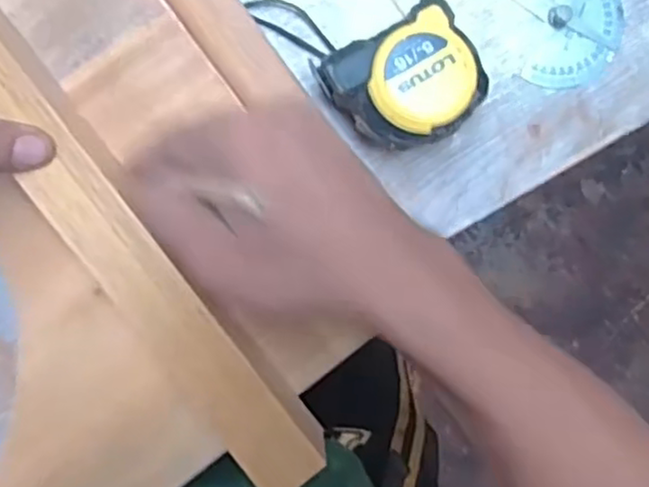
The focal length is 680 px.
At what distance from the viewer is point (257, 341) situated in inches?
15.60

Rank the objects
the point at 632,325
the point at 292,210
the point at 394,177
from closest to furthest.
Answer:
the point at 292,210, the point at 394,177, the point at 632,325

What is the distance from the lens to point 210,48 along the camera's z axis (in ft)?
1.255

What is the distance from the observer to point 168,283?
33.7 cm

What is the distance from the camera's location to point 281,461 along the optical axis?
0.349 metres

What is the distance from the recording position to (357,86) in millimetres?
364

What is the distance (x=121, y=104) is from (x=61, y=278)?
0.099 metres

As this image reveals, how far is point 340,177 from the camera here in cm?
27.5

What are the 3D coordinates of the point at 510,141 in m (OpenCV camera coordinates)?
(0.119, -0.065, 0.423)

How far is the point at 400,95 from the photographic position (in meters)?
0.360

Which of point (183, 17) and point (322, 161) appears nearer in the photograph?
point (322, 161)

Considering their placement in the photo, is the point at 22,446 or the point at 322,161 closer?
the point at 322,161

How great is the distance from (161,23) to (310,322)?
0.613 ft

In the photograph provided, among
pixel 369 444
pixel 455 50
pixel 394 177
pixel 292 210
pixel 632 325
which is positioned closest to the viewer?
pixel 292 210

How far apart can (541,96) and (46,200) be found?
292 millimetres

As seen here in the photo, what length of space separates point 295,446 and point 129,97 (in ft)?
0.669

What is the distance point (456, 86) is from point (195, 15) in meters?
0.152

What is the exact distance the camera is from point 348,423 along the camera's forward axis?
0.645 m

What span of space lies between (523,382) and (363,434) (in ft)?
1.274

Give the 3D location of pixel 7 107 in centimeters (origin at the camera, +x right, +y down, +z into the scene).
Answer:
(-14.7, -6.5, 33.0)

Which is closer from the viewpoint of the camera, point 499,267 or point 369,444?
point 369,444

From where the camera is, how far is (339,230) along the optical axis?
0.881ft

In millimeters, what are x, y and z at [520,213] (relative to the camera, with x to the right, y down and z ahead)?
(392, -60, 1329)
